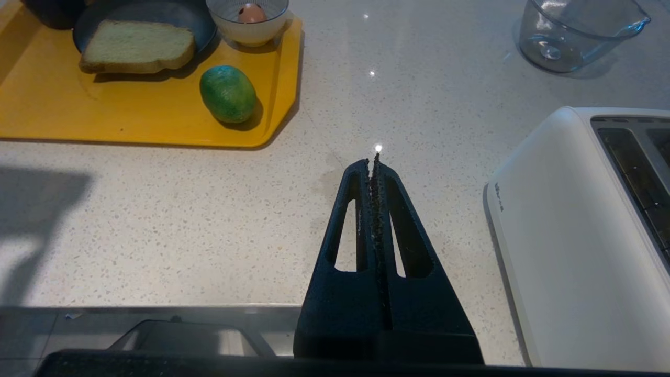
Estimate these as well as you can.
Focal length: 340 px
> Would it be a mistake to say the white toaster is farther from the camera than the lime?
yes
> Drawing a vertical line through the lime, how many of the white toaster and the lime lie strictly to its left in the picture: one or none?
none
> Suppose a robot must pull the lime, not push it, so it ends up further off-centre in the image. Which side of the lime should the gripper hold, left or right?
left
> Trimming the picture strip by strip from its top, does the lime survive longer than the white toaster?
no
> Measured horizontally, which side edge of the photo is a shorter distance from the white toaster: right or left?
right
